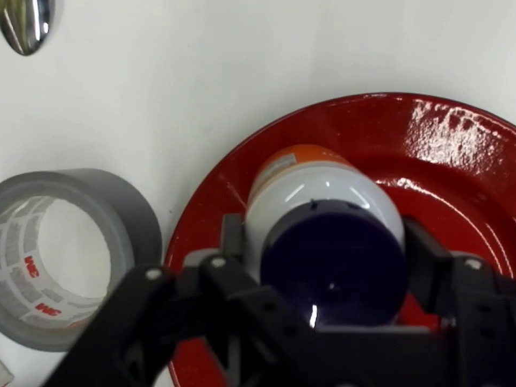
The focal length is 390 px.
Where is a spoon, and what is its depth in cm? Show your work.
Pixel: (24, 27)
Edge pixels: (0, 27), (50, 27)
Size in pixels = 50 - 0 = 50 px
Real size ≈ 3.4 cm
Distance from the camera = focal length × real size / size in pixels = 390 × 3.4 / 50 = 26.5 cm
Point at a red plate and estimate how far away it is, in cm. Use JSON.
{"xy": [334, 124], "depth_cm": 23.0}
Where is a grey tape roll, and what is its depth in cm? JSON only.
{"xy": [137, 226], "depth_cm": 24.4}
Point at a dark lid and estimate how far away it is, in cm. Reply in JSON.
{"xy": [334, 264], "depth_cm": 14.0}
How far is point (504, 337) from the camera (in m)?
0.085
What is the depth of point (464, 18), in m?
0.233
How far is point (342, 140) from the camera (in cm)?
23.2
